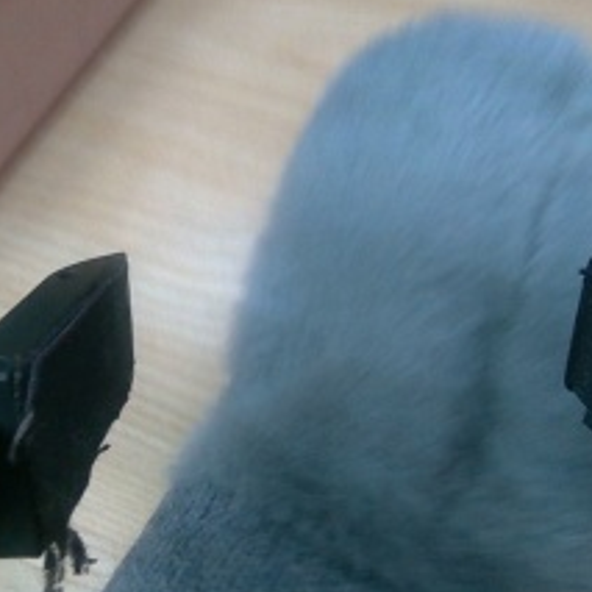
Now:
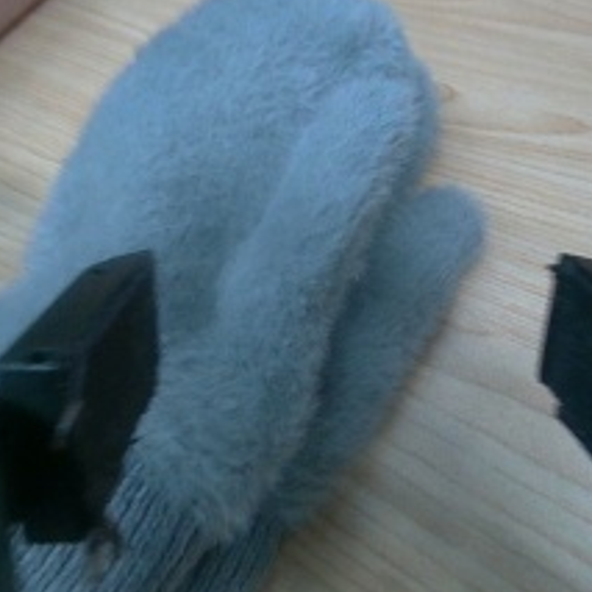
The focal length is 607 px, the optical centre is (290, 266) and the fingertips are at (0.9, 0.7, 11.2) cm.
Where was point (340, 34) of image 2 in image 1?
[545, 76]
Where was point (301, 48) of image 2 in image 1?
[511, 97]
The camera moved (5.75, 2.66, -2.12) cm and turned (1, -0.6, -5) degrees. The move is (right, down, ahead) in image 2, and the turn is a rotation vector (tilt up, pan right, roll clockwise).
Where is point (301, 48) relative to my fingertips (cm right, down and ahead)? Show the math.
In image 1: (511, 97)
Lens distortion: small
Without the rotation = (511, 97) rotated by (-1, 0.6, 5) degrees = (531, 128)
Disparity in x = 531 − 301 = 230 px
Pixels from centre = 531 − 290 = 241 px
Depth = (focal length × move right − pixels from centre × move ahead) ÷ disparity = (607 × 5.75 − 241 × (-2.12)) ÷ 230 = (3490.25 − (-510.92)) ÷ 230 = 4001.17 ÷ 230 = 17.4 cm
Right of the camera = (x − centre x) × depth ÷ focal length = (301 − 290) × 17.4 ÷ 607 = 0.3 cm
Down from the camera = (y − centre y) × depth ÷ focal length = (48 − 266) × 17.4 ÷ 607 = -6.2 cm
From the fingertips = (right, down, depth) − fingertips = (0.3, -6.2, 17.4) − (0.9, 0.7, 11.2) = (-0.6, -6.9, 6.2) cm
If I closed now, would that point be between the fingertips? no
